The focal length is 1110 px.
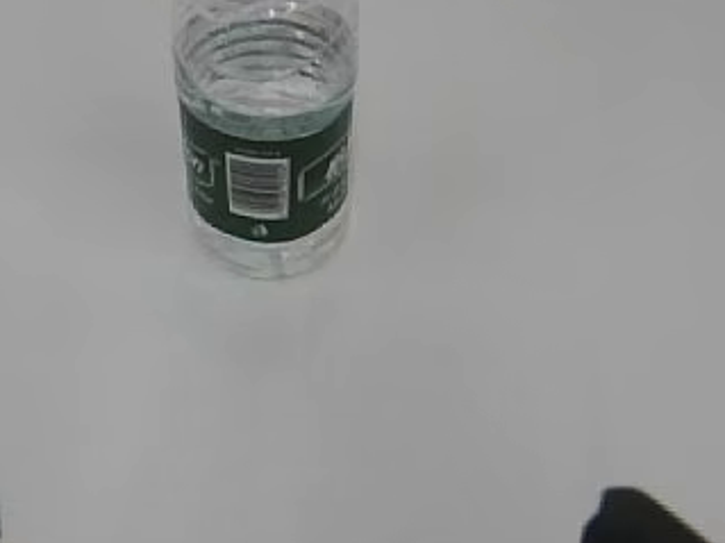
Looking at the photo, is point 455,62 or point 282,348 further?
point 455,62

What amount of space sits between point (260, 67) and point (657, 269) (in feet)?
0.598

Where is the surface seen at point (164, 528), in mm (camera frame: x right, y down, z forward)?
(-64, 83, 357)

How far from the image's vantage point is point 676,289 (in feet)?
1.406

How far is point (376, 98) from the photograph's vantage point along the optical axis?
0.485 metres

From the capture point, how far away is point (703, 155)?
0.472 meters

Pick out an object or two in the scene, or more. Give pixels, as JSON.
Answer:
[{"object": "Nongfu Spring water bottle", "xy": [267, 62]}]

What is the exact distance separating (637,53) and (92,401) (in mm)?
288

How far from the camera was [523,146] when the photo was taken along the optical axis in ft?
1.544

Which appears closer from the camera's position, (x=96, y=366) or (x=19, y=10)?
(x=96, y=366)

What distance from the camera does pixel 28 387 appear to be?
0.386 m

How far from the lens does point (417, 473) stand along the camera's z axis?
37.4 centimetres

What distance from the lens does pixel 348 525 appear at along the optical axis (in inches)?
14.20

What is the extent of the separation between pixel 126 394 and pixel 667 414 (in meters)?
0.188

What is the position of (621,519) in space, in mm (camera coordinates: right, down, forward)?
(25, 24, 109)

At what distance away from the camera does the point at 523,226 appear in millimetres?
444

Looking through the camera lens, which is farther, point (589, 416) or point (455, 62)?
point (455, 62)

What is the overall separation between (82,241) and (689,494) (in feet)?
0.780
